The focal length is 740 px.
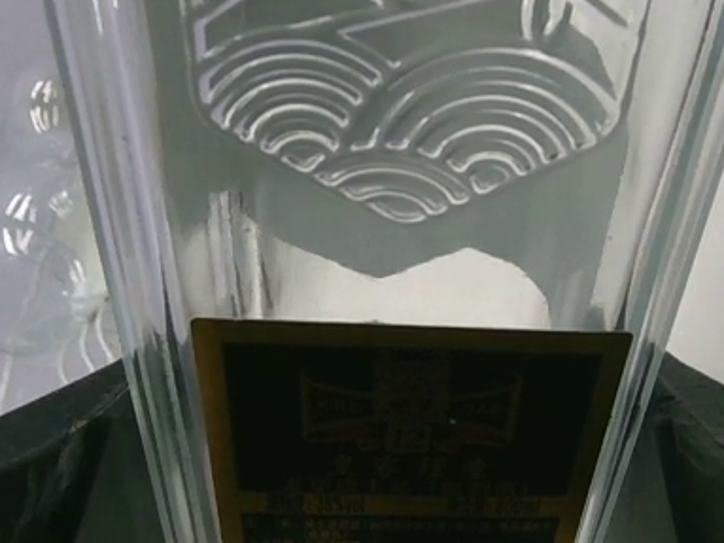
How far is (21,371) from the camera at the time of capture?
649mm

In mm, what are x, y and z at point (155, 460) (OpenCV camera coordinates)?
(-27, 25, 105)

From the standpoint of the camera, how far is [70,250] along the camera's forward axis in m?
0.53

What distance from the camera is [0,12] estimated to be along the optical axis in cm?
62.6

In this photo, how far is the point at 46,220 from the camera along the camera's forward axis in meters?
0.54

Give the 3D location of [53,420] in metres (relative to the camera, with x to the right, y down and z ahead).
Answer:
(-0.036, 0.018, 0.093)

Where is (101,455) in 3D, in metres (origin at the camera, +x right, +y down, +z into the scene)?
(-0.029, 0.021, 0.089)

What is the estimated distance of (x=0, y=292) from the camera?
58.3 cm

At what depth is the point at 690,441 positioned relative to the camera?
8.0 cm

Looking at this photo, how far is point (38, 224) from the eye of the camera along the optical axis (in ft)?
1.80

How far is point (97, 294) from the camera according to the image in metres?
0.53

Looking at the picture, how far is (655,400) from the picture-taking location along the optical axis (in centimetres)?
9.3
